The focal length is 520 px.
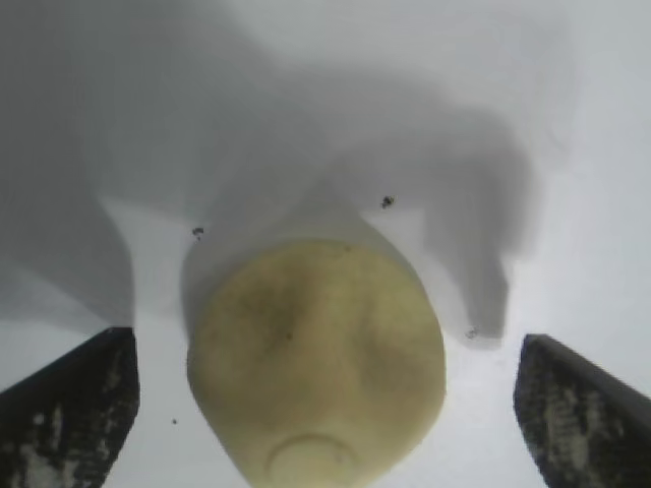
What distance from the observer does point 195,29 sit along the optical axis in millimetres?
116

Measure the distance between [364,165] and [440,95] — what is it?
2.4 centimetres

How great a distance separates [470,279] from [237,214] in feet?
0.206

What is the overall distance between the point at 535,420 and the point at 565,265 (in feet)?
0.141

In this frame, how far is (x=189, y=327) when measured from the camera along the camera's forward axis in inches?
5.53

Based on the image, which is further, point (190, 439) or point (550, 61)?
point (190, 439)

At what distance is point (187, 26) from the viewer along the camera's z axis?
115 mm

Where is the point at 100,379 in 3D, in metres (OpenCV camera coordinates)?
(-0.044, 0.028, 0.101)

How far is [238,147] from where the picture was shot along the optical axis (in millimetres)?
124

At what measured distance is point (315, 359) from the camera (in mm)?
109

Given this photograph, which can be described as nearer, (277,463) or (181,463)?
(277,463)

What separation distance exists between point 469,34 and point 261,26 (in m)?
0.046

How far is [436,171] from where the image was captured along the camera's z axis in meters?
0.127

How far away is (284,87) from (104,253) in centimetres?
6.2

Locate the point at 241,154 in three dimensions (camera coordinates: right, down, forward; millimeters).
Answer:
(-21, -19, 125)

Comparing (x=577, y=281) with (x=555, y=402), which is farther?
(x=577, y=281)

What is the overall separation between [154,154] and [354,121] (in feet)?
0.158

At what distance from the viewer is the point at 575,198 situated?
5.11 inches

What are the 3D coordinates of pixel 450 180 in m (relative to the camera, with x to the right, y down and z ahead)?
(0.030, -0.013, 0.128)

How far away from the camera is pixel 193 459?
16.1cm

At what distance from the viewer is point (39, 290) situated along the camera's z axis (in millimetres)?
138
